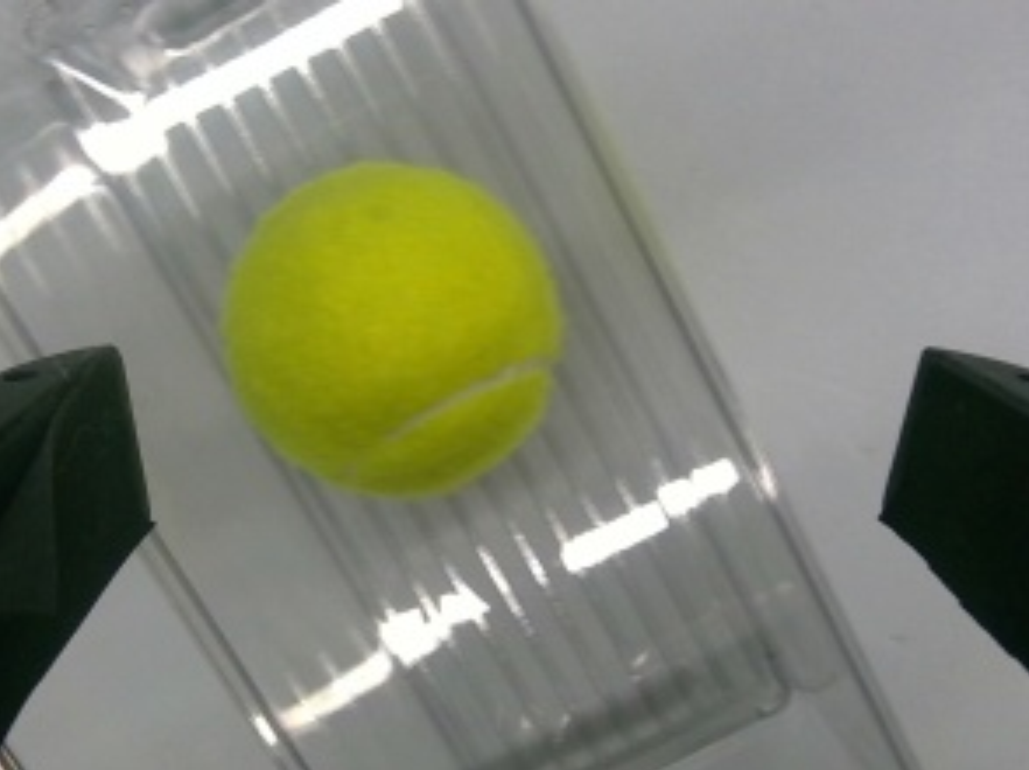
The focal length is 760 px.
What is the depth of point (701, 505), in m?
0.201
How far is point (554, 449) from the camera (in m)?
0.197
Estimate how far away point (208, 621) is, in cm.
20.2
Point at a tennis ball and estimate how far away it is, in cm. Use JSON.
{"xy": [393, 306], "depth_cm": 12.9}
